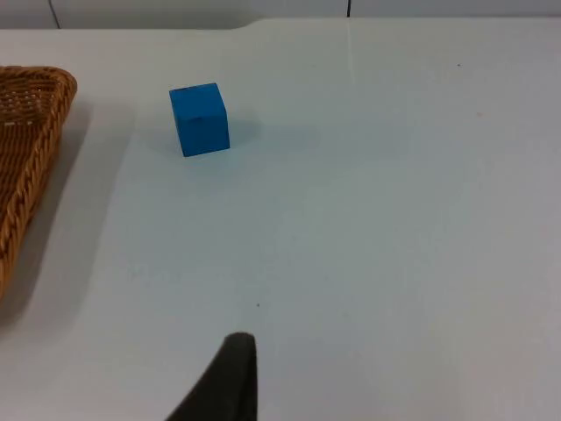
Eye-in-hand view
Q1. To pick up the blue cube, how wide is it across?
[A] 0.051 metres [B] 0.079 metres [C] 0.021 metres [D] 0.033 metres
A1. A

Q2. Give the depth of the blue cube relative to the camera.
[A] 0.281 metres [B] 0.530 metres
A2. B

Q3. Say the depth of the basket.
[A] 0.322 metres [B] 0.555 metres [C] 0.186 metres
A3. B

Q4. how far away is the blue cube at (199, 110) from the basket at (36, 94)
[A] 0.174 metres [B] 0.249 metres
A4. A

